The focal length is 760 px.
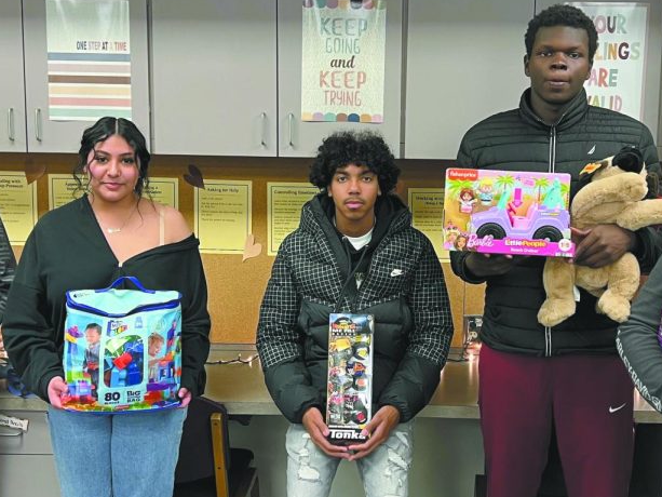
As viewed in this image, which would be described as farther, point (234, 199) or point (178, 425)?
point (234, 199)

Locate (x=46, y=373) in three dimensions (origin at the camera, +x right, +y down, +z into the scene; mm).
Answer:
(-715, 314, 1981)

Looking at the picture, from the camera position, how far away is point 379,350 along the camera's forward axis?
6.48 ft

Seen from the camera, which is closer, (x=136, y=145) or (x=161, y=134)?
(x=136, y=145)

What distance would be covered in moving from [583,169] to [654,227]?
23 cm

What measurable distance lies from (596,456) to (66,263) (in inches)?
56.9

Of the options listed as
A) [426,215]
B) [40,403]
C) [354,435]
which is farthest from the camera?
[426,215]

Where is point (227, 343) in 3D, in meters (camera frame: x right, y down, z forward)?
(-0.39, 0.36, 2.97)

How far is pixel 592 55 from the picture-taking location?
1900mm

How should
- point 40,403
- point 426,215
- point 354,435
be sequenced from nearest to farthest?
point 354,435
point 40,403
point 426,215

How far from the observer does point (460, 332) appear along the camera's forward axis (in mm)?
2871

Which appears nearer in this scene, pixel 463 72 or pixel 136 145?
pixel 136 145

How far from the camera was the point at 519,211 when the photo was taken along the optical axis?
1729mm

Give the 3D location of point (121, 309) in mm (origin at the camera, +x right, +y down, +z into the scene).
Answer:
(-499, 145, 1863)

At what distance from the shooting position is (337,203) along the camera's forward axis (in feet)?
6.53

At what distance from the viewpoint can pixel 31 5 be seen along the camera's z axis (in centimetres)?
258

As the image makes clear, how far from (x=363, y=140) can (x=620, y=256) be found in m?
0.71

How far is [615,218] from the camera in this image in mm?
1780

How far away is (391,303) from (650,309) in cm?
65

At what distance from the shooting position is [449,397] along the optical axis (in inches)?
91.9

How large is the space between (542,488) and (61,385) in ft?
4.71

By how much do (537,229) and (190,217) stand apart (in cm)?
159

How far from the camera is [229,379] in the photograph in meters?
2.53
